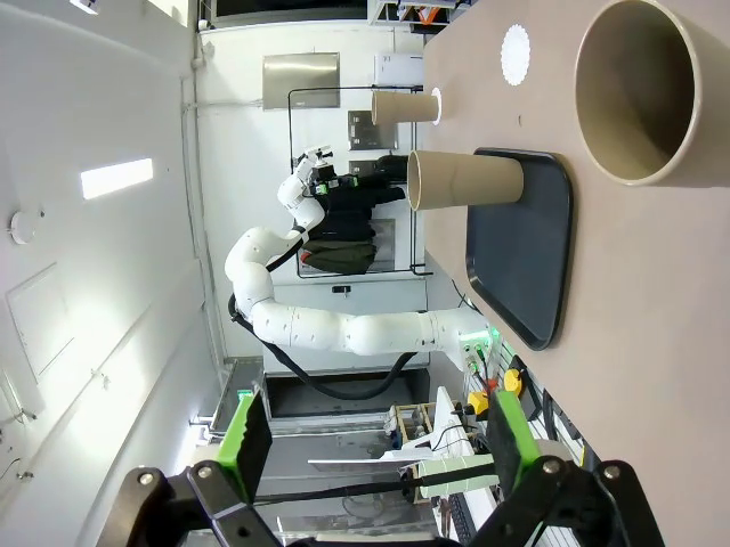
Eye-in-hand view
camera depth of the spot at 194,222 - 156.0 inches
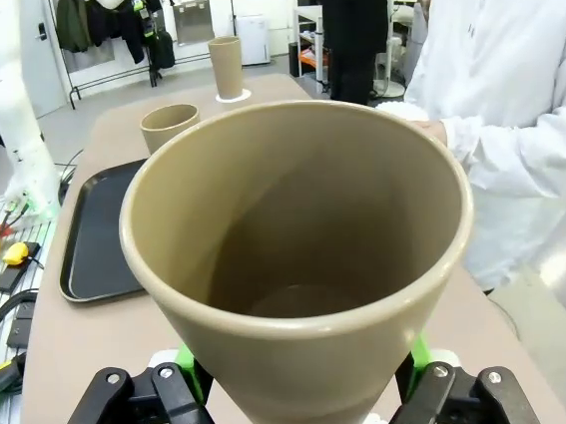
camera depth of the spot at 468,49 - 20.9 inches
